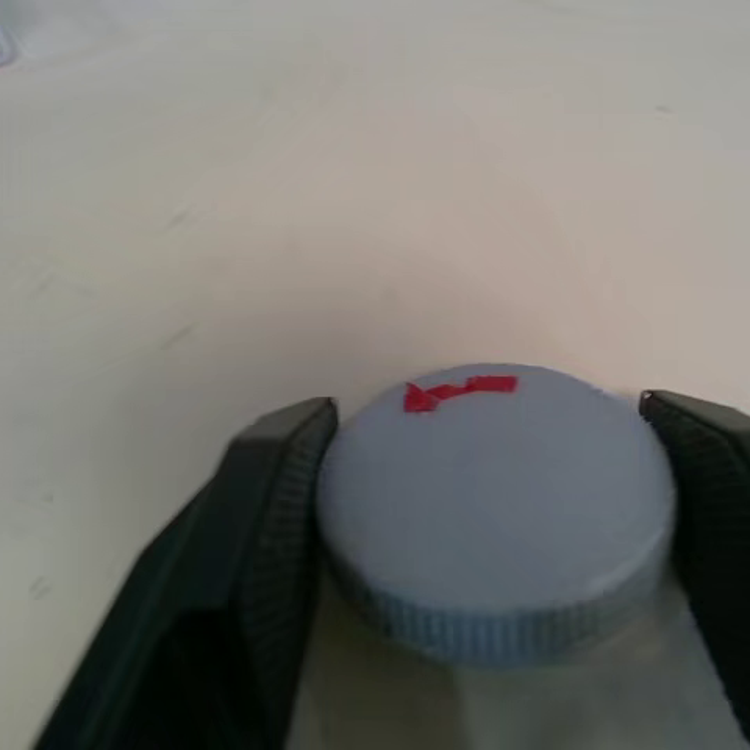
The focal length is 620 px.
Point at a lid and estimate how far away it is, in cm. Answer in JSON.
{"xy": [492, 510], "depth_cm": 7.5}
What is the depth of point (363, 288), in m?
0.133
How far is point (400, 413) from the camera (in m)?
0.089
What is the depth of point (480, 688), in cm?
8.1
